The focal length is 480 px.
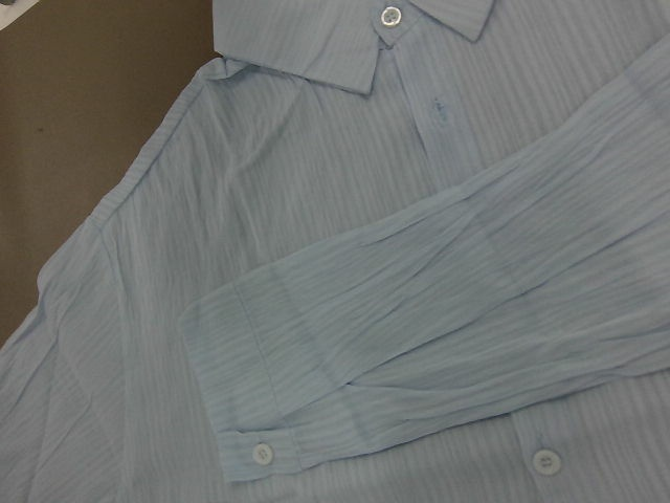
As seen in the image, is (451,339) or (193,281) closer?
(451,339)

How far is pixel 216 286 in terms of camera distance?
0.315 m

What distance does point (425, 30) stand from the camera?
279 mm

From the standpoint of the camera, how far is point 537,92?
0.830 ft

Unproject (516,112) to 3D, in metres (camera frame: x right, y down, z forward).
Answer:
(0.095, -0.073, 0.256)

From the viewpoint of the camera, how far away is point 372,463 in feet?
0.865

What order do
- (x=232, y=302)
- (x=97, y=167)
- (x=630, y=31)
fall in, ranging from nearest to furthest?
1. (x=630, y=31)
2. (x=232, y=302)
3. (x=97, y=167)

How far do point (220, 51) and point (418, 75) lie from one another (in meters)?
0.141

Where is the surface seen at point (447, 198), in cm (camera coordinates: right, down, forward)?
(6.1, -2.8, 26.4)

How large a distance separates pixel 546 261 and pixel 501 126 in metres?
0.076

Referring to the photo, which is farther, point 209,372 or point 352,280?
point 209,372

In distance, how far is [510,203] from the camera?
0.824 feet

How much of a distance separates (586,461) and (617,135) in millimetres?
156

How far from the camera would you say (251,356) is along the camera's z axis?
0.299 m

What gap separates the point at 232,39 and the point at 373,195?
150 millimetres

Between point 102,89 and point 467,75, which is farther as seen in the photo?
point 102,89

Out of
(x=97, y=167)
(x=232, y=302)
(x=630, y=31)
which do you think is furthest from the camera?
(x=97, y=167)

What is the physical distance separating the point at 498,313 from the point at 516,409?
4.7cm

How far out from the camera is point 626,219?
23.0cm

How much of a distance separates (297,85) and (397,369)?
18.4 centimetres

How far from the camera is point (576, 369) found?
9.05 inches

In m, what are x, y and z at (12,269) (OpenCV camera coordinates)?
(-0.262, 0.016, 0.391)

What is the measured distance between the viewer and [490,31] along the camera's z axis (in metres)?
0.265
